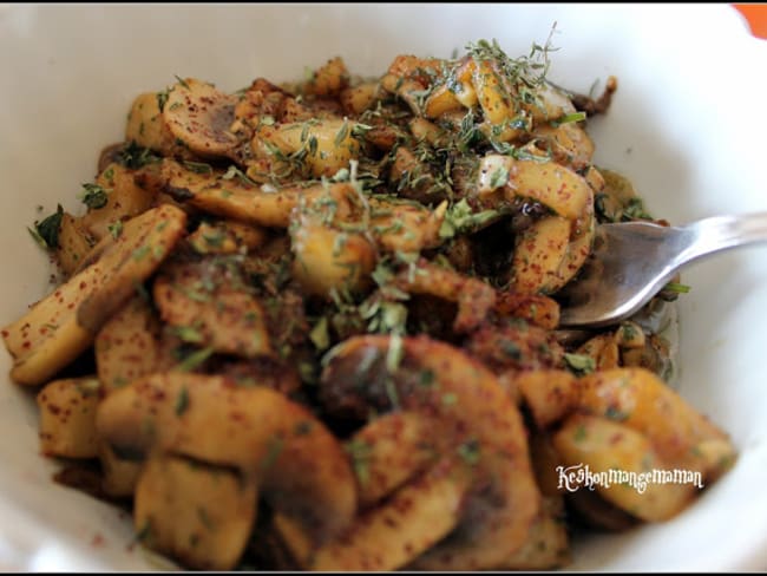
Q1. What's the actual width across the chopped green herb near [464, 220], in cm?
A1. Approximately 0.6 cm.

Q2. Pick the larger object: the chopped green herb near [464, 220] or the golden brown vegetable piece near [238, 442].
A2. The golden brown vegetable piece.

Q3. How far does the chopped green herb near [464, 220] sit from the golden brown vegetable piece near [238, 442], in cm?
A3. Approximately 6.2 cm.

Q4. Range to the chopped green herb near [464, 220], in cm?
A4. Approximately 19.1 cm.

